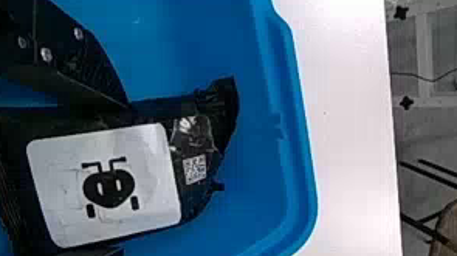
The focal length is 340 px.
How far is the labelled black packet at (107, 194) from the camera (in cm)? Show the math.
Physical size ≈ 6.3 cm
Edge pixels: (98, 112), (113, 240)
Apparent size = √((113 − 98)² + (240 − 112)²) = 129 px
Distance = focal length × physical size ÷ apparent size = 340 × 6.3 ÷ 129 = 16.6 cm
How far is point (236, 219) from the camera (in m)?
0.205
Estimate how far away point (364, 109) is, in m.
0.321
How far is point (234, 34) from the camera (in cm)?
16.8
